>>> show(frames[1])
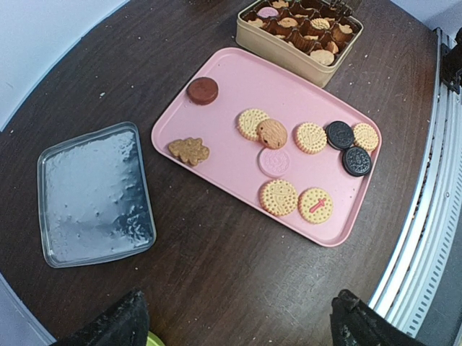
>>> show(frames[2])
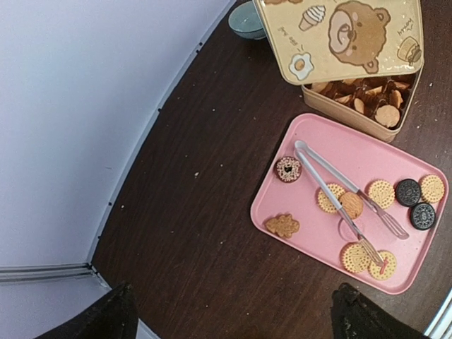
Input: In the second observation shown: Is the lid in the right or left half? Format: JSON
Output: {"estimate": "right"}
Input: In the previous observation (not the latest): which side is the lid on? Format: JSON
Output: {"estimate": "left"}
